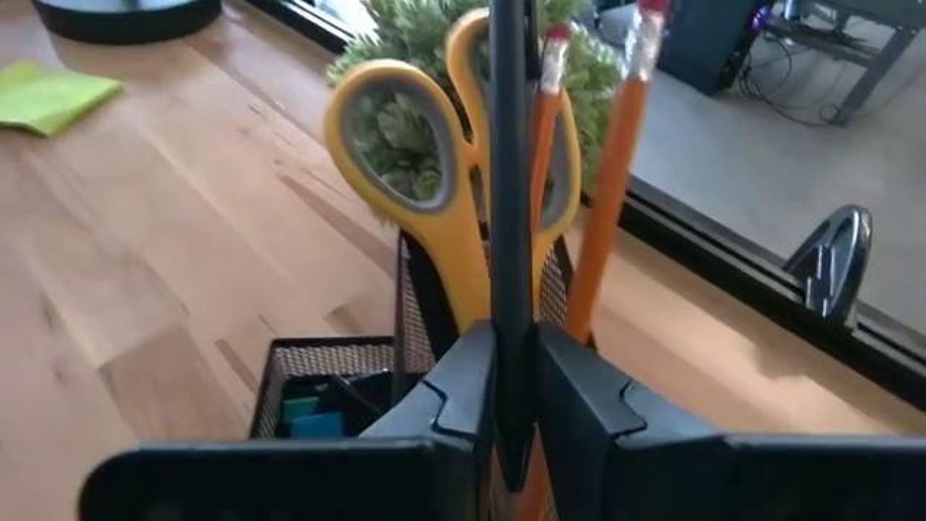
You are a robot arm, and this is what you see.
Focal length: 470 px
Query: For the dark pen at (x=507, y=174), what's the left/right correction for the gripper?
Result: 0.3 cm to the left
Query: What's the horizontal offset of the yellow-handled scissors at (x=421, y=161) from the tool tip in this view?
Result: 3.3 cm to the left
Query: As the gripper's camera sees it, which way, up or down, to aim at the dark pen at (x=507, y=174)?
Result: up
Query: What forward distance along the gripper's axis separates the fingertips from the yellow-handled scissors at (x=421, y=161)?
Result: 11.4 cm
